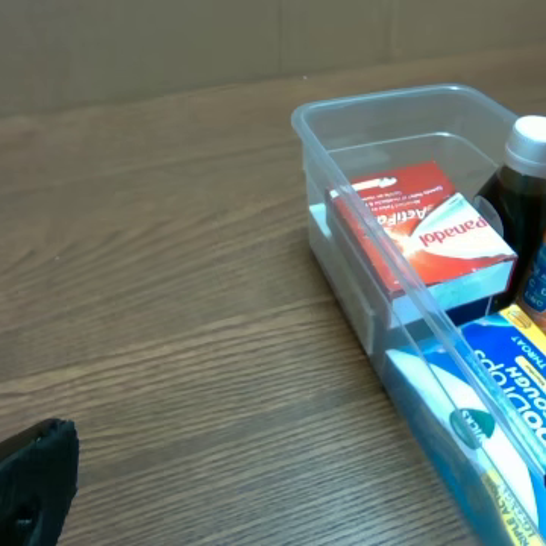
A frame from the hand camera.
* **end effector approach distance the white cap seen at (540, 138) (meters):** 0.180
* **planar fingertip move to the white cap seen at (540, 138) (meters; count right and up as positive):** +0.115, +0.025
